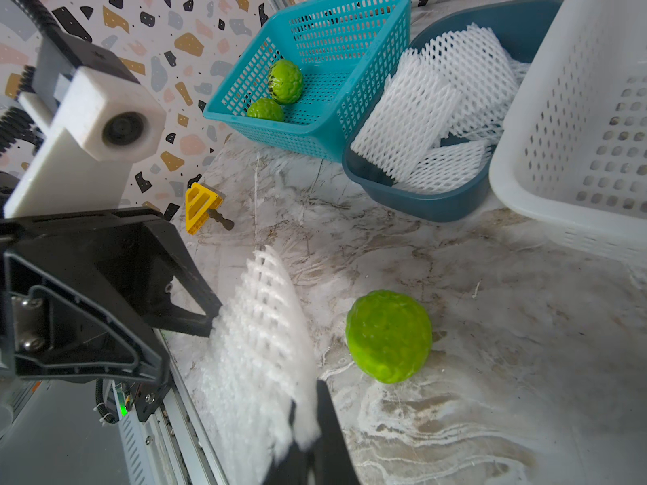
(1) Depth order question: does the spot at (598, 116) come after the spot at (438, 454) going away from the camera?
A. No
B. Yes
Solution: B
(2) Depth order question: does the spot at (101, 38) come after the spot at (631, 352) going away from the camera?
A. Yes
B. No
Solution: A
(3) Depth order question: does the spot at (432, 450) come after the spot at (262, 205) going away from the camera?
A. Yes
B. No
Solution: B
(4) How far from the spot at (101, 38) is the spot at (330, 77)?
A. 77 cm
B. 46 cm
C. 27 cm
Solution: B
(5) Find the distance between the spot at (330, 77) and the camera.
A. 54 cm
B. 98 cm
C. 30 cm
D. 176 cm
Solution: A
